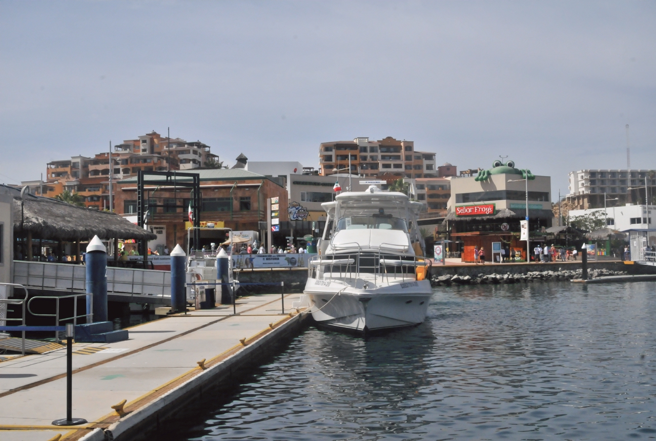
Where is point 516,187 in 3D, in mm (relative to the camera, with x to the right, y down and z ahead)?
(23779, -4194, 78188)

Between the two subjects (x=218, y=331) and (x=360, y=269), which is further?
(x=360, y=269)

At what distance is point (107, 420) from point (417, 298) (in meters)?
15.7

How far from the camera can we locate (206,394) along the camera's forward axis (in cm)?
1280

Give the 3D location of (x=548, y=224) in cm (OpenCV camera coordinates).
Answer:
(2807, 46, 7919)

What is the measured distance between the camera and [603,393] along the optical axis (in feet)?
42.9

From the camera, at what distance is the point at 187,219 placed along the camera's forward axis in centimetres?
7081

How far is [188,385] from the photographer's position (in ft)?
38.3

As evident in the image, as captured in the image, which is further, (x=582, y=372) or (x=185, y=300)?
(x=185, y=300)

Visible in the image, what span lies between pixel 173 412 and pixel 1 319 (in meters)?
7.50

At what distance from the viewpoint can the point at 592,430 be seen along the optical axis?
10555 mm

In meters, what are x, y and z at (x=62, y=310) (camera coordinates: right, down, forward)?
(-12.89, 4.36, 30.19)

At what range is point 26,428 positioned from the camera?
860 centimetres

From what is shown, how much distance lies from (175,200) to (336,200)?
45506mm

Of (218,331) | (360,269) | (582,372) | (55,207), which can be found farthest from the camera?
(55,207)

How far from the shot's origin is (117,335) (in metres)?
17.6

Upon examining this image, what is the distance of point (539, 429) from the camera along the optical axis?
10.6m

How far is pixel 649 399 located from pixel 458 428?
452 cm

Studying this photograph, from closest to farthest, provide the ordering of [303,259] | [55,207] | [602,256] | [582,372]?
1. [582,372]
2. [55,207]
3. [303,259]
4. [602,256]

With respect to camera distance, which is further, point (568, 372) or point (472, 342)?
point (472, 342)

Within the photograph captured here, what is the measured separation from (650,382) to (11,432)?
42.1 ft

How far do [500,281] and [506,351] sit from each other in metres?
35.5

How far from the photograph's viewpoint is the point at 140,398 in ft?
34.5
